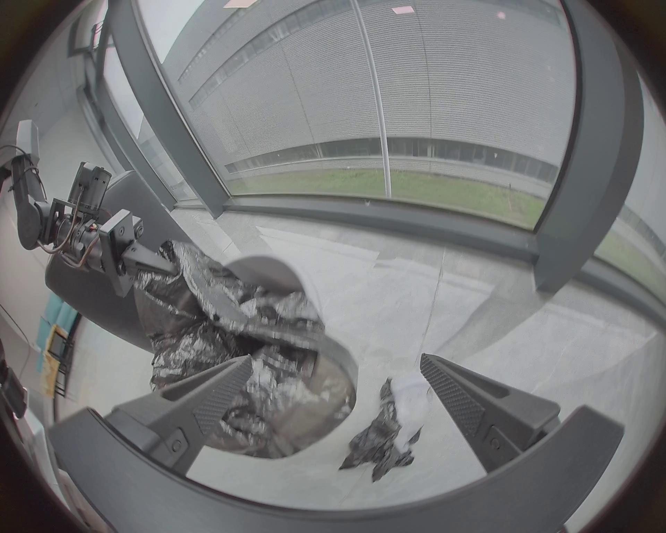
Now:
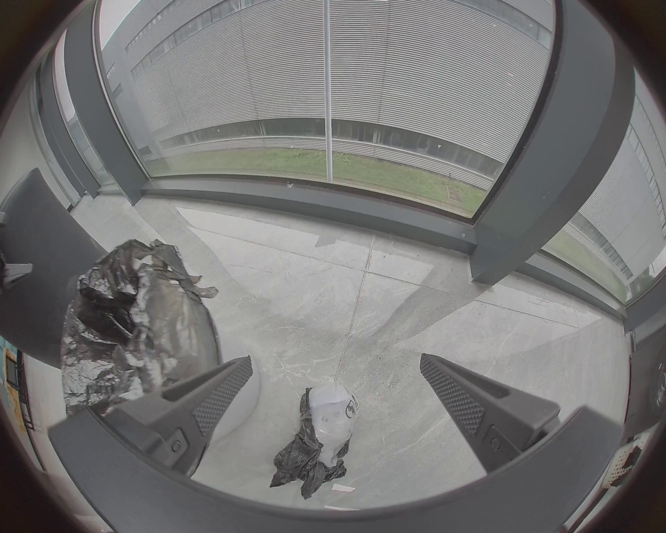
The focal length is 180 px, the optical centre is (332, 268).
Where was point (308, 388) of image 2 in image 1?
[389, 379]
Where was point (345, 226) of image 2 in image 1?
[418, 240]
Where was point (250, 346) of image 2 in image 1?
[338, 340]
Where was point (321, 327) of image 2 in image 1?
[400, 326]
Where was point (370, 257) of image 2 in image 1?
[442, 267]
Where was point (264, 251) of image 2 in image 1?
[347, 261]
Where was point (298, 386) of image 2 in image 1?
[378, 377]
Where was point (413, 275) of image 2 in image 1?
[482, 284]
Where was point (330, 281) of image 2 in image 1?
[408, 287]
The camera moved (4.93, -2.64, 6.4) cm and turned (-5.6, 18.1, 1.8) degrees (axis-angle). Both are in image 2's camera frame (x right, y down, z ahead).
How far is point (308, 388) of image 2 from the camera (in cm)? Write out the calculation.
In image 1: (389, 379)
Lens distortion: too large to triangulate
Depth ≈ 27.1 cm
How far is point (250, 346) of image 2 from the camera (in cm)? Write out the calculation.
In image 1: (338, 340)
Lens distortion: too large to triangulate
Depth ≈ 30.9 cm
